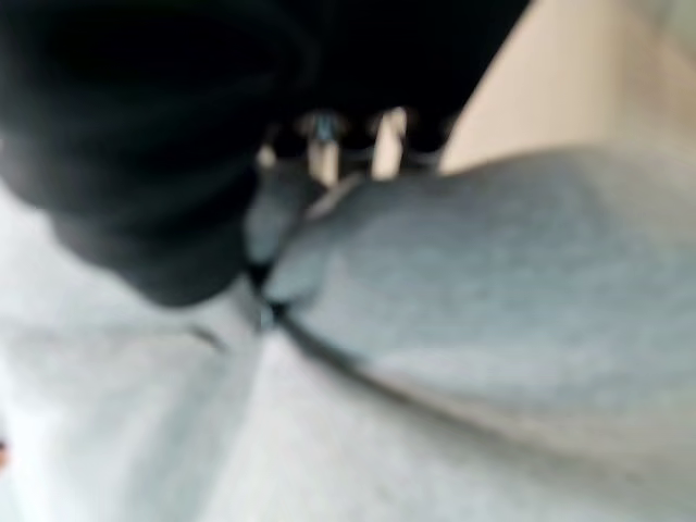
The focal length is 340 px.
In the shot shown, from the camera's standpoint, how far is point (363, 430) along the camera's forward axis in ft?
0.27

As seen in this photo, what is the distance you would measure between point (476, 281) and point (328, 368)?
0.144ft

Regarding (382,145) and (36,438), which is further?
(382,145)

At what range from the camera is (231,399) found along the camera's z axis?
98mm

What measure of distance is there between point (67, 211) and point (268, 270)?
0.158 ft

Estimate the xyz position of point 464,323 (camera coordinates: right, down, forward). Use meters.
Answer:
(0.033, 0.011, 0.085)

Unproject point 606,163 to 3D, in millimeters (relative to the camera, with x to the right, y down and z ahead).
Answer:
(90, -37, 113)

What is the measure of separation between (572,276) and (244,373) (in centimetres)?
9.0

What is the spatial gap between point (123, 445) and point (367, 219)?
9.4 cm

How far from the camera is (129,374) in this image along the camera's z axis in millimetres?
102

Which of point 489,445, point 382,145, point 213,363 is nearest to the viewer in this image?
point 489,445

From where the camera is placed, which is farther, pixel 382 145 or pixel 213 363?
pixel 382 145

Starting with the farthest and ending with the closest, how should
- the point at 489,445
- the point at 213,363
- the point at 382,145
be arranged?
the point at 382,145
the point at 213,363
the point at 489,445

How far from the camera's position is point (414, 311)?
0.09 metres

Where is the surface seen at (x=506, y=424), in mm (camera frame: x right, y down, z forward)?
(41, 35, 82)

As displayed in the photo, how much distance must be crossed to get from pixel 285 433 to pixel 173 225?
0.189 ft

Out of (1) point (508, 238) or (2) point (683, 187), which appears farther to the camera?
(2) point (683, 187)

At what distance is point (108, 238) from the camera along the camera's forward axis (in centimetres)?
7.4

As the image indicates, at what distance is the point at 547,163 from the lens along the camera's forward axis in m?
0.09

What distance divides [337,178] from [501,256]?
69mm

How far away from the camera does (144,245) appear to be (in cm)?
7.8

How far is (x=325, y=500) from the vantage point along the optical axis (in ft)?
0.26

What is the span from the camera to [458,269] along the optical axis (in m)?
0.09
